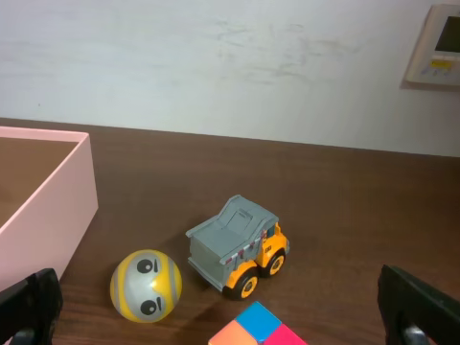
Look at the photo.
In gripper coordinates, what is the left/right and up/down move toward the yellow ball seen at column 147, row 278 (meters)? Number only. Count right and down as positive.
-0.049, 0.102
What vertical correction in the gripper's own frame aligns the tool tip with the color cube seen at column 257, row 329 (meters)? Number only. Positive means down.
0.116
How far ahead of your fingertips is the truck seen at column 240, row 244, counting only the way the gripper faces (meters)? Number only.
0.142
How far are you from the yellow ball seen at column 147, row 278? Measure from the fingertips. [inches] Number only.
6.2
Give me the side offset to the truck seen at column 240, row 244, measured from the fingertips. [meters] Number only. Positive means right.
0.024
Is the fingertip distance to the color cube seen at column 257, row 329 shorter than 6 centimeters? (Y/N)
N
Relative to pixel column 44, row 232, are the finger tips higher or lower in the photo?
lower
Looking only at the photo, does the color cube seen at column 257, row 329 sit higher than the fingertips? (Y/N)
N
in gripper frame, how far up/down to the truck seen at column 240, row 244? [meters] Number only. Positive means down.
0.094
